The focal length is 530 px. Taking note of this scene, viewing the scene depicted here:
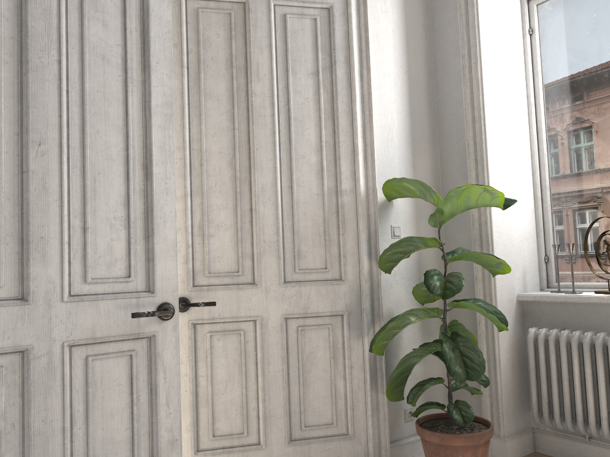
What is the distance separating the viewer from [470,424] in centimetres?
277

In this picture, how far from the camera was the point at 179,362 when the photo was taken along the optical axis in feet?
7.69

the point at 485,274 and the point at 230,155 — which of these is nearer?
the point at 230,155

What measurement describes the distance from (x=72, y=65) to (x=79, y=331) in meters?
1.10

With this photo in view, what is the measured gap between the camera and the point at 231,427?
9.17 ft

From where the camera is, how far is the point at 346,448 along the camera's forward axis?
2.90 m

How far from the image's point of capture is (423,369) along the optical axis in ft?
10.5

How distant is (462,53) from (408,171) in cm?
79

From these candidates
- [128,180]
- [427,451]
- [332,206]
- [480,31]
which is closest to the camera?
[128,180]

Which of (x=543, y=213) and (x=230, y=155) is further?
(x=543, y=213)

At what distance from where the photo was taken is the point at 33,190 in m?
2.05

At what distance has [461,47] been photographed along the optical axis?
3.25m

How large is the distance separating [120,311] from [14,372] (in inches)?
17.3

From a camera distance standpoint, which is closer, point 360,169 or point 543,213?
point 360,169

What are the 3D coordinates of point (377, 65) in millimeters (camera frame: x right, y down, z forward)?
(439, -1012, 3181)

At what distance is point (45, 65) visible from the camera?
6.94 ft

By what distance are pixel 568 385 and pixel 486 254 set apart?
0.84m

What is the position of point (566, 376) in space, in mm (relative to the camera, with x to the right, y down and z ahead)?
(1407, 776, 2846)

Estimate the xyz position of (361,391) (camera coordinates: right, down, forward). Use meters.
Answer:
(0.32, 0.88, 2.94)

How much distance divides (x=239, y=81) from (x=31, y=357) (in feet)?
5.73

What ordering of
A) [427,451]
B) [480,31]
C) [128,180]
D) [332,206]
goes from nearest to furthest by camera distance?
[128,180] < [427,451] < [332,206] < [480,31]

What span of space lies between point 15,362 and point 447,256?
2.08m

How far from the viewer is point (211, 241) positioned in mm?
2842
